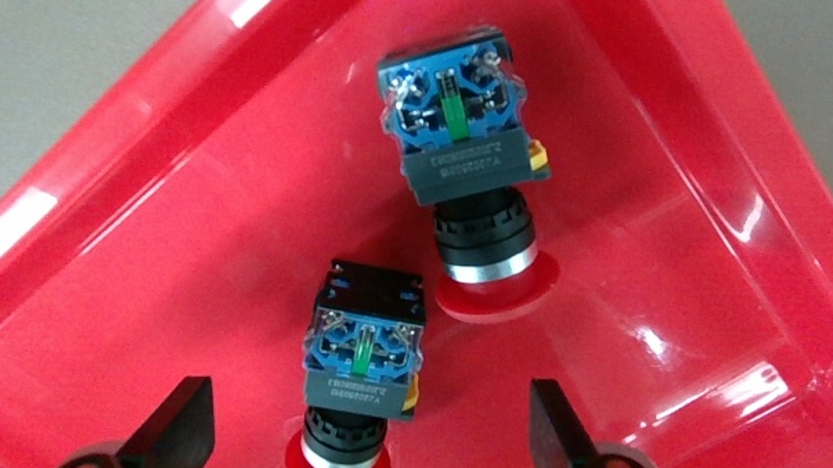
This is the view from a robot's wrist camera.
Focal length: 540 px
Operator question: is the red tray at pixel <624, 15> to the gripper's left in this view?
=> Nope.
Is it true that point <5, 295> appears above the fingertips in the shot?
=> Yep.
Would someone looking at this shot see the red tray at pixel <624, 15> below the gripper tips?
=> Nope.
